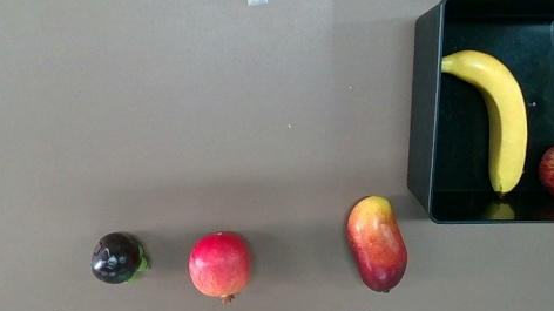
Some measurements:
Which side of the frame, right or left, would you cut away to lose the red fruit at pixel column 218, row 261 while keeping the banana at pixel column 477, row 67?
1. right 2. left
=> 2
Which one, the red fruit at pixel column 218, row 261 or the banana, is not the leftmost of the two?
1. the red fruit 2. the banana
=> 2
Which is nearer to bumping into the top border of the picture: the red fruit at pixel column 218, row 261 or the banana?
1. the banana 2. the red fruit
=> 1
